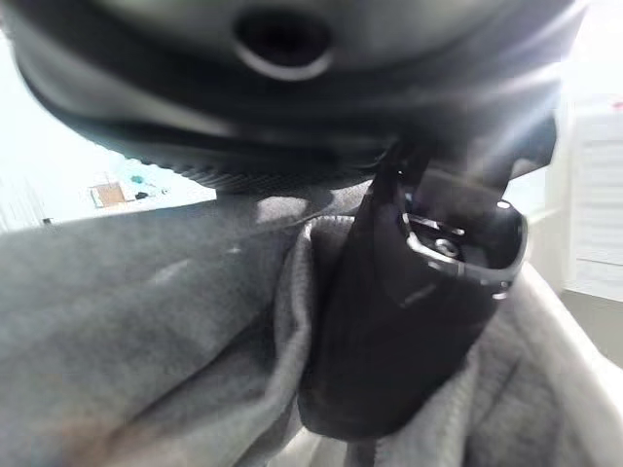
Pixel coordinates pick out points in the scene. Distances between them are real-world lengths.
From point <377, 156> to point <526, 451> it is 76 millimetres.
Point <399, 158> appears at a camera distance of 69 millimetres.
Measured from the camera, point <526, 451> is 66 millimetres away.
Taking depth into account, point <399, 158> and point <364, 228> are 18 millimetres apart.
